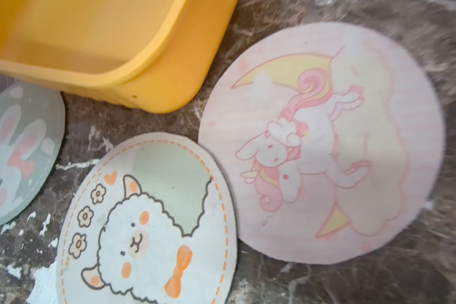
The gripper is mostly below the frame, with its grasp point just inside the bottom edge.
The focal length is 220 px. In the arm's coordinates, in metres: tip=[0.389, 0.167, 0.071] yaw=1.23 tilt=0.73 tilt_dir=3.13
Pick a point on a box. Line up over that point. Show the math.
Box: at (155, 96)
Spot straight below the gripper: (283, 269)
Offset right in the picture ≈ -0.092 m
Offset up in the picture ≈ 0.118 m
Picture right, in the arm's axes = (cos(yaw), sin(yaw)) = (cos(1.23), sin(1.23)) = (0.334, 0.942)
Picture up, in the arm's axes = (-sin(yaw), cos(yaw)) = (-0.942, 0.334)
Move = offset right · picture right + offset up · picture up = -0.092 · (0.334, 0.942) + 0.118 · (-0.942, 0.334) = (-0.142, -0.047) m
Target = tip + move = (0.389, 0.167) + (-0.142, -0.047) = (0.247, 0.120) m
Distance to move = √((-0.142)² + (-0.047)²) = 0.150 m
Lined up to begin with (within 0.02 m)? 0.150 ≥ 0.02, so no
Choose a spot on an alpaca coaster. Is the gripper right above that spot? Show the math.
Alpaca coaster: at (148, 245)
Spot straight below the gripper: (283, 269)
Offset right in the picture ≈ -0.112 m
Offset up in the picture ≈ 0.011 m
Picture right, in the arm's axes = (cos(yaw), sin(yaw)) = (cos(1.23), sin(1.23)) = (0.334, 0.942)
Picture up, in the arm's axes = (-sin(yaw), cos(yaw)) = (-0.942, 0.334)
Move = offset right · picture right + offset up · picture up = -0.112 · (0.334, 0.942) + 0.011 · (-0.942, 0.334) = (-0.048, -0.102) m
Target = tip + move = (0.389, 0.167) + (-0.048, -0.102) = (0.341, 0.065) m
Distance to move = √((-0.048)² + (-0.102)²) = 0.113 m
Lined up (within 0.02 m)? 0.113 ≥ 0.02, so no
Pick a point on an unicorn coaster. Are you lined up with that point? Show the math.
Unicorn coaster: at (320, 142)
Spot straight below the gripper: (283, 269)
Offset right in the picture ≈ 0.030 m
Offset up in the picture ≈ 0.084 m
Picture right, in the arm's axes = (cos(yaw), sin(yaw)) = (cos(1.23), sin(1.23)) = (0.334, 0.942)
Picture up, in the arm's axes = (-sin(yaw), cos(yaw)) = (-0.942, 0.334)
Move = offset right · picture right + offset up · picture up = 0.030 · (0.334, 0.942) + 0.084 · (-0.942, 0.334) = (-0.069, 0.056) m
Target = tip + move = (0.389, 0.167) + (-0.069, 0.056) = (0.320, 0.223) m
Distance to move = √((-0.069)² + 0.056²) = 0.089 m
Lined up (within 0.02 m)? 0.089 ≥ 0.02, so no
